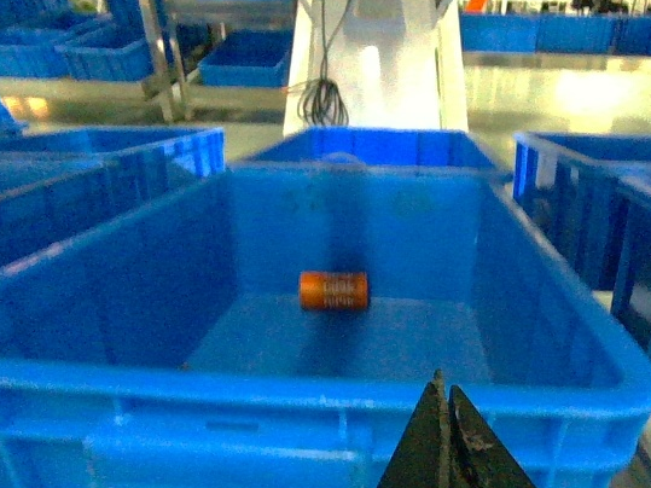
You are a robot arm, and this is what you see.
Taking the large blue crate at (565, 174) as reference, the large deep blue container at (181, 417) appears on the left side in the photo.
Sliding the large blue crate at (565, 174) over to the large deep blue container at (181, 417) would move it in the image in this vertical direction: down.
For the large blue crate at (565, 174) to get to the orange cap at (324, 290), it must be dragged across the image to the left.
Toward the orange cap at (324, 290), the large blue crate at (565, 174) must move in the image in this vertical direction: down.
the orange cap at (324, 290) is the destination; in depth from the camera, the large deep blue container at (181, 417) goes farther
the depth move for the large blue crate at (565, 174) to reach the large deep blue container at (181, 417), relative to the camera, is closer
